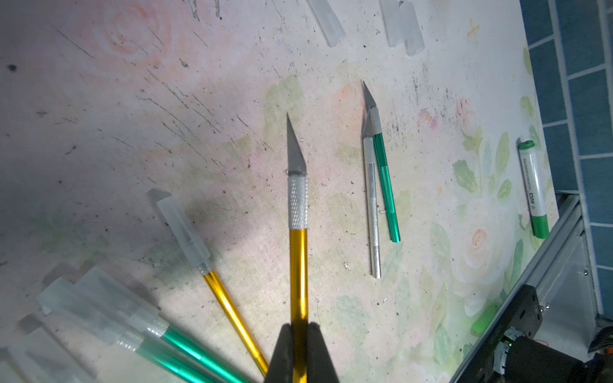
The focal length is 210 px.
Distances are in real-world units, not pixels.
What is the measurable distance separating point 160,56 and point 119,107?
0.035 meters

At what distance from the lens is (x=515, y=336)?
0.269m

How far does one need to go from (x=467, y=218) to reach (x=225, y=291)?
0.266 m

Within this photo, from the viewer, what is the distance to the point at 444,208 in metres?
0.230

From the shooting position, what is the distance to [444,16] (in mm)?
215

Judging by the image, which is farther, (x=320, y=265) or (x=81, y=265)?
(x=320, y=265)

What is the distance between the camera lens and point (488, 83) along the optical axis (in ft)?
0.828

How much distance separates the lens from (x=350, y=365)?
18.6 centimetres

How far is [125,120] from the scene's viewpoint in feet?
0.375

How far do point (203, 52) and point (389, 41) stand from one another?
0.155 metres

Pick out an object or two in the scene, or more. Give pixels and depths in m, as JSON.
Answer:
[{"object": "worktop", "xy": [166, 99], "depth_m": 0.121}, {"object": "gold knife", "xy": [298, 232], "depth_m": 0.084}]

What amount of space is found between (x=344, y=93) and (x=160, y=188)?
0.145 meters

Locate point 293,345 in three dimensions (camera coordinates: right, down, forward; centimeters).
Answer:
(-0.3, 5.1, 8.2)

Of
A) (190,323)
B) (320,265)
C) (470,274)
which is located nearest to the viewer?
(190,323)

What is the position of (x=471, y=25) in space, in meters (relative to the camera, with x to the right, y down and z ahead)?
(0.186, -0.181, 0.234)

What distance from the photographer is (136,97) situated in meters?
0.116

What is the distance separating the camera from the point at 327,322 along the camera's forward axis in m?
0.174

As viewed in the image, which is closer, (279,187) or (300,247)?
(300,247)
